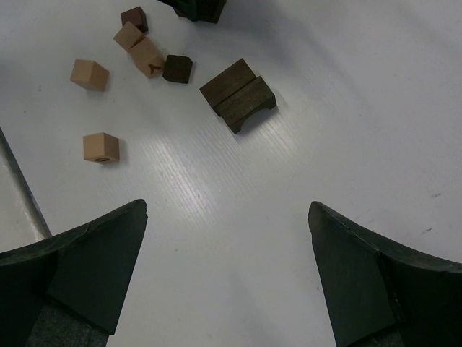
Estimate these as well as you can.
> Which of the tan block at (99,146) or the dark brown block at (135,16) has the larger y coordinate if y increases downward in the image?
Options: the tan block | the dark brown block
the tan block
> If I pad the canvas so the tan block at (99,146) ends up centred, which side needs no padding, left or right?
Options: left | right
right
